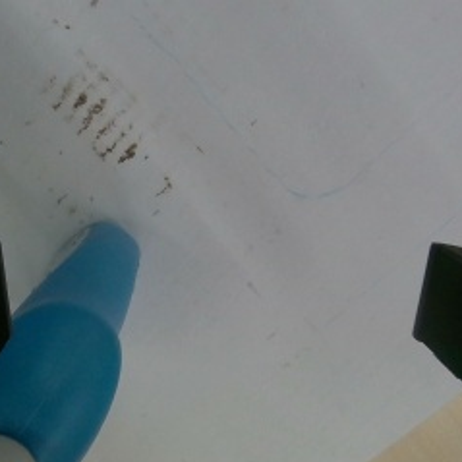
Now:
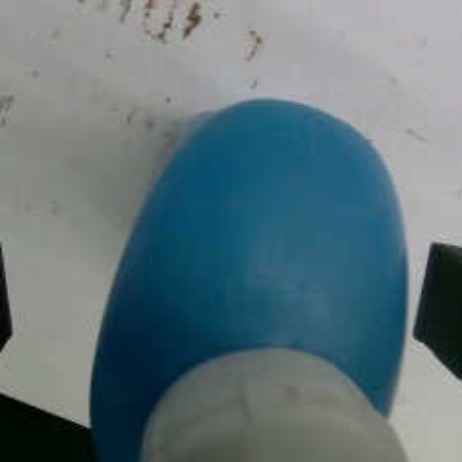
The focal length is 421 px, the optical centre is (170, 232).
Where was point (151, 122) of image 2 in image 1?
[74, 209]
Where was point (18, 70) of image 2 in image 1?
out of view
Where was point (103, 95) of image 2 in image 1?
[46, 177]
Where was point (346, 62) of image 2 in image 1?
[223, 223]
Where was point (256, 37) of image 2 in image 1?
[168, 182]
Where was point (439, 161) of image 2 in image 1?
[263, 311]
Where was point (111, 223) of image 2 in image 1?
[18, 266]
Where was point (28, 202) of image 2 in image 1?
out of view
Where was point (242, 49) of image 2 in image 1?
[156, 186]
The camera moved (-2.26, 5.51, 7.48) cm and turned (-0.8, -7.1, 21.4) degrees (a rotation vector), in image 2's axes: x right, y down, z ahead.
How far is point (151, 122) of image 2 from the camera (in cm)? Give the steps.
In image 1: (74, 209)
Lens distortion: small
Without the rotation = (74, 209) rotated by (0.8, 7.1, -21.4) degrees = (124, 230)
Parallax in y = 230 - 122 = 108 px
Pixels from centre = 230 - 232 = -2 px
Depth = (focal length * move down - pixels from centre * move ahead) / parallax = (421 * 5.51 - (-2) * 7.48) / 108 = (2319.71 - (-14.96)) / 108 = 2334.67 / 108 = 21.6 cm
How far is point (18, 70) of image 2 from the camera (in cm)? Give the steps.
In image 1: out of view, so can't triangulate
Estimated depth ~ 20.9 cm
